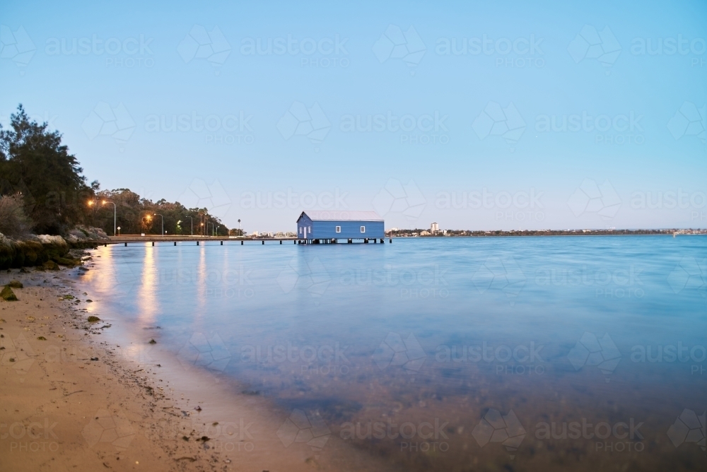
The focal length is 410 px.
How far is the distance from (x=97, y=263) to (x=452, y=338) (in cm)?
2943

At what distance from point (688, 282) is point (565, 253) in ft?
116

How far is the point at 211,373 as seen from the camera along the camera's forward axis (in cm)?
625

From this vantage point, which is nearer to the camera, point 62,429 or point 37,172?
point 62,429

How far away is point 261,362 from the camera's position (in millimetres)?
7027

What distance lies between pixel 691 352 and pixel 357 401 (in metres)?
7.38

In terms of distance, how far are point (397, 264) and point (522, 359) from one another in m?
28.4

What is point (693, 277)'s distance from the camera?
2425 centimetres

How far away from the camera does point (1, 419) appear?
3.49 m

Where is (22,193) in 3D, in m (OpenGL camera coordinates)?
(-25.99, 3.36, -31.92)

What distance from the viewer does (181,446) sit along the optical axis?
359 centimetres

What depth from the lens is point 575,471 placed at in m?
3.72

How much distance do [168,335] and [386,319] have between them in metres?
5.47

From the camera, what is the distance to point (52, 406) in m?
3.93

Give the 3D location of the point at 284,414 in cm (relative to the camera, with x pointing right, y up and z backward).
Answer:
(-80, -207, -470)

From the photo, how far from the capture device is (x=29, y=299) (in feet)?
33.5

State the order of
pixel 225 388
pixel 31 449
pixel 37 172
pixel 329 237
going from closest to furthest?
pixel 31 449 < pixel 225 388 < pixel 37 172 < pixel 329 237

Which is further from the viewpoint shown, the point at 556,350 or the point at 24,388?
the point at 556,350

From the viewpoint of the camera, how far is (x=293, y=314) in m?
12.1

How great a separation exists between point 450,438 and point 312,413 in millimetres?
1600

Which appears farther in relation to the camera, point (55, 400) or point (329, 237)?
point (329, 237)

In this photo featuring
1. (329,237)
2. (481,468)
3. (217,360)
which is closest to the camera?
(481,468)

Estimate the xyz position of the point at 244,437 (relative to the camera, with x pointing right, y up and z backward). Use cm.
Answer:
(-107, -197, -396)
